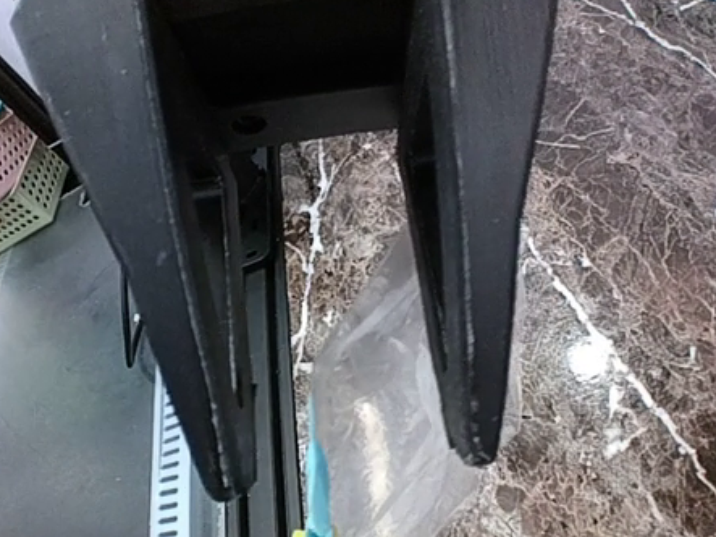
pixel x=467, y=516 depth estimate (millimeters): 286
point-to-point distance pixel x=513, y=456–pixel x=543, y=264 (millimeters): 131
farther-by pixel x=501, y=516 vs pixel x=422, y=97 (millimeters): 187
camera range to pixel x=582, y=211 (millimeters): 369
